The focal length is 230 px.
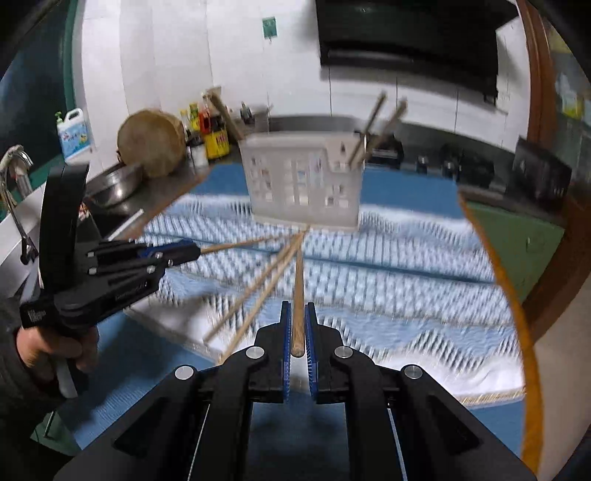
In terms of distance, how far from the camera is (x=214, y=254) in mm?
344

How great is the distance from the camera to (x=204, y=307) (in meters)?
0.266

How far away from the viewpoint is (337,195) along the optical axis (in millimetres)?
324

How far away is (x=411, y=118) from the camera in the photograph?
34.18 inches

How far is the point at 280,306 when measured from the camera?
0.262 meters

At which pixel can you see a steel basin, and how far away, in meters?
(113, 185), 0.592 meters

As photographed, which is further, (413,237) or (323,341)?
(413,237)

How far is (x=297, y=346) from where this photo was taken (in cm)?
11.3

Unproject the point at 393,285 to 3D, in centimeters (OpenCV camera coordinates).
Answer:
(12.6, 4.3, 26.8)

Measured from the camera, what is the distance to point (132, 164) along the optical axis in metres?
0.759

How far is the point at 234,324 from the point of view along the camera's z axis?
9.66 inches

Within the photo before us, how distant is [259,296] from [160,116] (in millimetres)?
778

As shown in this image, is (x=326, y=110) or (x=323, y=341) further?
(x=326, y=110)

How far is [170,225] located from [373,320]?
0.417 m

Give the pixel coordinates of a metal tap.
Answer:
(5, 194)

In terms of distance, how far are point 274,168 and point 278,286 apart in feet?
0.571

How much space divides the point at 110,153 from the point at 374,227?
3.714 ft

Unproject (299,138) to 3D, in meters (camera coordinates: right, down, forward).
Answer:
(0.008, -0.182, 0.336)

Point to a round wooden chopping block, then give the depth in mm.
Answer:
(151,143), 683 mm

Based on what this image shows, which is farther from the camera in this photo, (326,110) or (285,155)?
(326,110)
